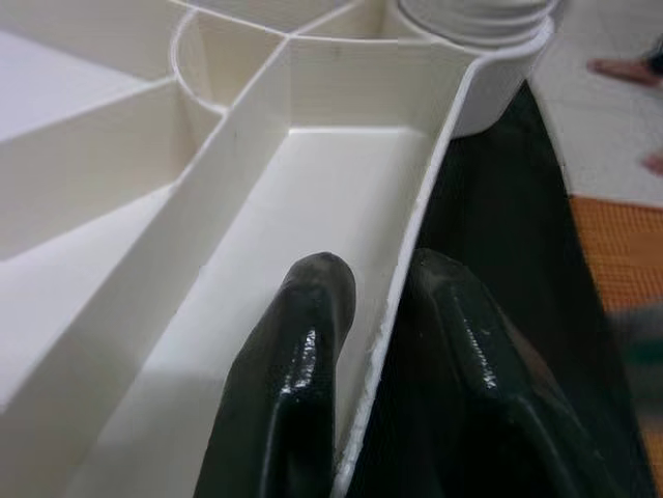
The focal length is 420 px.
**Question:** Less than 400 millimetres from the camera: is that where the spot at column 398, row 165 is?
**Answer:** Yes.

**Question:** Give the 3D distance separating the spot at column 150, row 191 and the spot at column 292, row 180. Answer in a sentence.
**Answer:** I get 49 millimetres.

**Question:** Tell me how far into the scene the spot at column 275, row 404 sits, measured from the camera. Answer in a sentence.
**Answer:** That's 58 millimetres.

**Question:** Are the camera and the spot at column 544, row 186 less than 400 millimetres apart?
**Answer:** Yes.

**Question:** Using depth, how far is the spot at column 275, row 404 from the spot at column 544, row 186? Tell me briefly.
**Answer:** Roughly 154 millimetres in a straight line.

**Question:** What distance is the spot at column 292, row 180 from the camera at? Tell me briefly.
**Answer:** Depth: 152 millimetres.

